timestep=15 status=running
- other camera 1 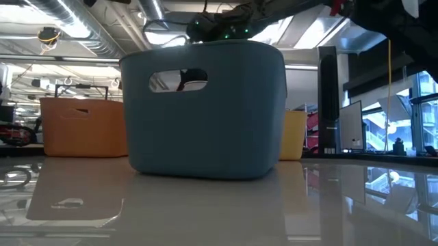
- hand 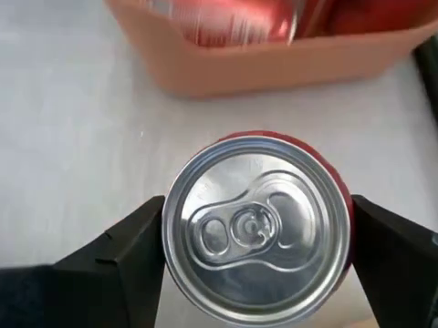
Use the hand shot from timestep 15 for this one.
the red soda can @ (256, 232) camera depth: 8.9 cm.
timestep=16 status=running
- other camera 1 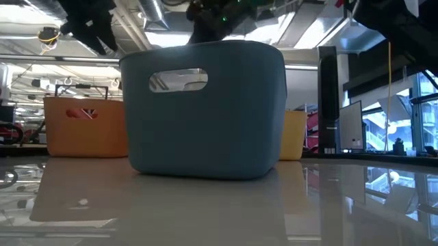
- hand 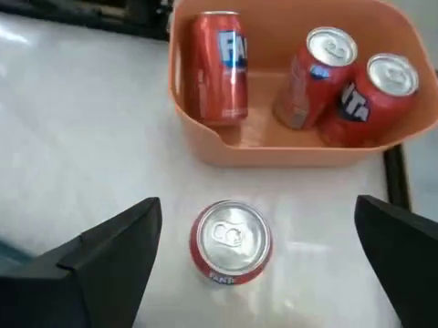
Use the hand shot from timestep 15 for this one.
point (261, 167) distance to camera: 9.3 cm.
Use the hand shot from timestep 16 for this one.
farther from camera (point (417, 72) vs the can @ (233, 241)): Point (417, 72).
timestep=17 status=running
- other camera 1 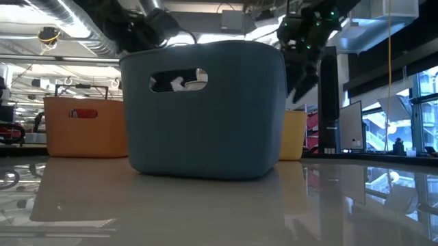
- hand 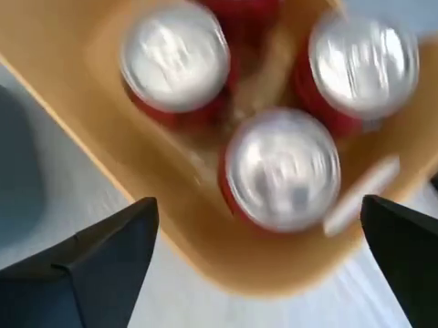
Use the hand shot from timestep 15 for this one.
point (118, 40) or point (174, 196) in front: Point (174, 196).
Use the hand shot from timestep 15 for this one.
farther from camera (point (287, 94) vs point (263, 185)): Point (287, 94).
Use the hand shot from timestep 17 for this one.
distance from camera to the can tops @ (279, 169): 15.1 cm.
